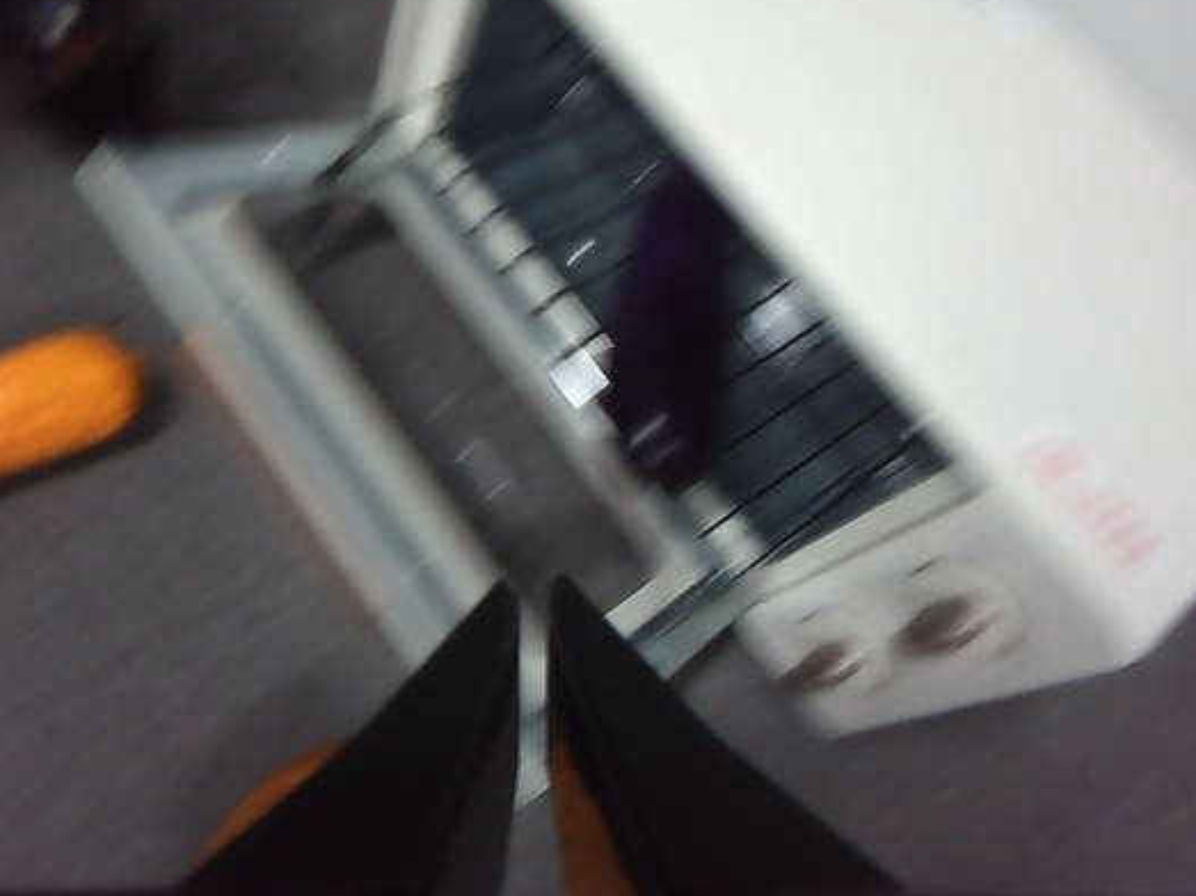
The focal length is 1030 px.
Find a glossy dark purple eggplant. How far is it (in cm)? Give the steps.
Pixel: (643, 392)
Opposite edges: (615, 318), (726, 334)
Apparent span = sqrt((726 - 615)^2 + (334 - 318)^2) = 112 px
Physical span: about 4.9 cm
Distance from the camera = focal length * physical span / apparent span = 1030 * 4.9 / 112 = 45.1 cm
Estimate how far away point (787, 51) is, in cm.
37.5
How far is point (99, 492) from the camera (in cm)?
43.2
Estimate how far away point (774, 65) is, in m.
0.369
